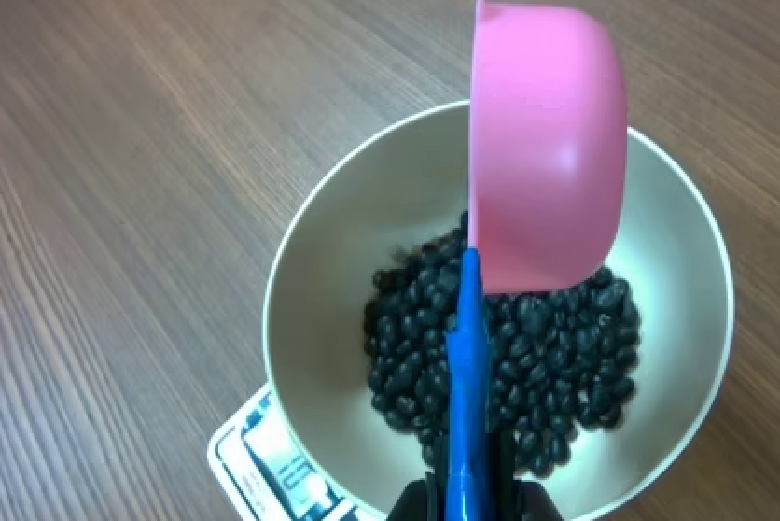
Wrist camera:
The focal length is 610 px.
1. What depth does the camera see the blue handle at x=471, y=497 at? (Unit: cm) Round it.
Approximately 8 centimetres.
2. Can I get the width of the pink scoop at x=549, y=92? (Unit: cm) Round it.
4 centimetres, roughly.
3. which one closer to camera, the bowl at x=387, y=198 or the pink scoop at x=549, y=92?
That's the pink scoop.
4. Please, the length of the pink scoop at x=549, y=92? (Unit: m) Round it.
I make the pink scoop at x=549, y=92 about 0.07 metres.
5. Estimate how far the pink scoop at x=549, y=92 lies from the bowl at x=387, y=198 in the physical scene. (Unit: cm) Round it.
Looks like 15 centimetres.
